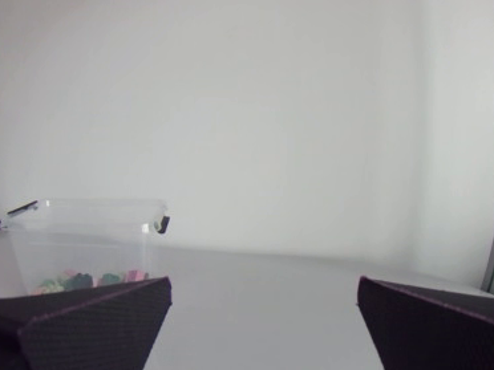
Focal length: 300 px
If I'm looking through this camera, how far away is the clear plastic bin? Approximately 378 millimeters.
